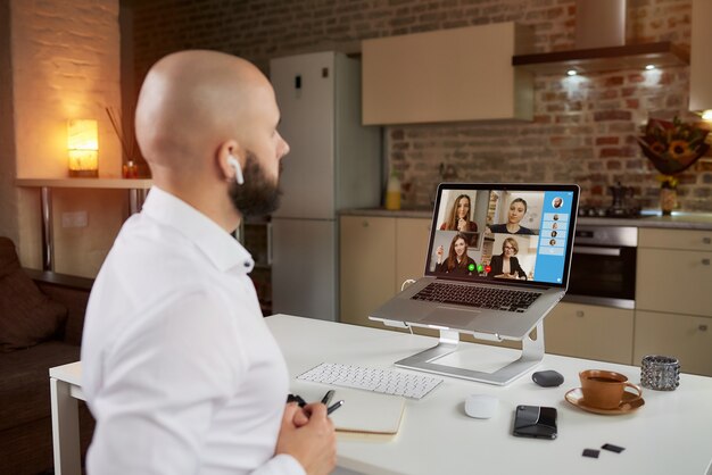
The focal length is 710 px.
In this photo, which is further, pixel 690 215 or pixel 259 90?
pixel 690 215

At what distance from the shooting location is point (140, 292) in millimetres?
899

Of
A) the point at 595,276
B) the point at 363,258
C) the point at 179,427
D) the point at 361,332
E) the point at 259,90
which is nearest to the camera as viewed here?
the point at 179,427

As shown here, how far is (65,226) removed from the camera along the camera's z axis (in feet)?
14.4

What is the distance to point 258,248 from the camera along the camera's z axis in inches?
241

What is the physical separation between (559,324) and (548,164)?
3.83 feet

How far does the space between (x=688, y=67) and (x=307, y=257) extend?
2.74 m

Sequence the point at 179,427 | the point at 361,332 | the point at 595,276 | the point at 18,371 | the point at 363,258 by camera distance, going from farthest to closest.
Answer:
the point at 363,258, the point at 595,276, the point at 18,371, the point at 361,332, the point at 179,427

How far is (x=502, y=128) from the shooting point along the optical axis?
15.9ft

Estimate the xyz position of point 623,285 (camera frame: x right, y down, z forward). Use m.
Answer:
(1.46, 0.26, 3.86)

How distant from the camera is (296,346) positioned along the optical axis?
6.72 ft

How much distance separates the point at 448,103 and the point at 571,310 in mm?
1525

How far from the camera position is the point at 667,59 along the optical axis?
396 cm

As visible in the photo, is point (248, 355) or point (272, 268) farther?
point (272, 268)

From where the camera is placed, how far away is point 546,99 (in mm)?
4617

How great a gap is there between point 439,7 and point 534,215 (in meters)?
3.48

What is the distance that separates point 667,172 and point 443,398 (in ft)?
10.1

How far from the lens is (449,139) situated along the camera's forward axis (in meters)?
5.08

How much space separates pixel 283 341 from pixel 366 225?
9.08ft

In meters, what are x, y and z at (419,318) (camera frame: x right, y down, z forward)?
(0.17, 0.22, 1.90)

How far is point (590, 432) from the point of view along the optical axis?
139cm

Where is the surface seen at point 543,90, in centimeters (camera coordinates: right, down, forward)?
(122, -96, 462)

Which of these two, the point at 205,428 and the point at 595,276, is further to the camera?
the point at 595,276
